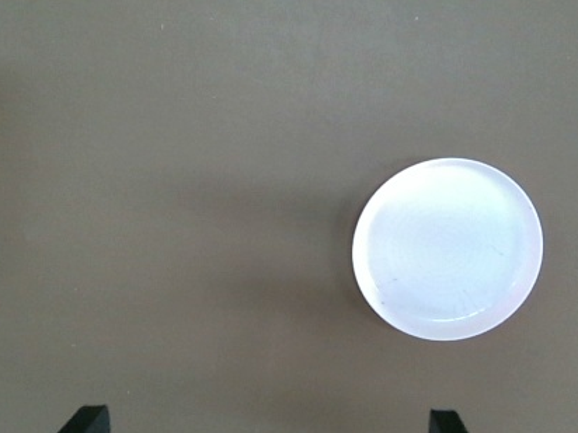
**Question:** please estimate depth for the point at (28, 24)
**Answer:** 537 mm

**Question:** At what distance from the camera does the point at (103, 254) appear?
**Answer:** 577 mm

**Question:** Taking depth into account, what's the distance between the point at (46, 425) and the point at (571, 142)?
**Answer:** 641 mm

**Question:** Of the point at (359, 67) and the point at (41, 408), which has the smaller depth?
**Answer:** the point at (359, 67)

